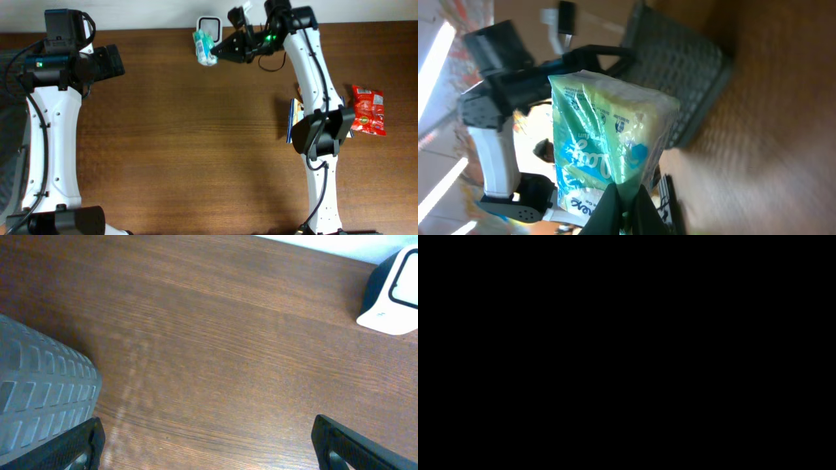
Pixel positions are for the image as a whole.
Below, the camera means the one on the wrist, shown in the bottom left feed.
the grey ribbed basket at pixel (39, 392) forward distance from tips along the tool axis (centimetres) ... 10.0
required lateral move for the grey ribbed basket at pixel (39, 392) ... left
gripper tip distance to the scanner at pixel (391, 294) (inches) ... 16.2
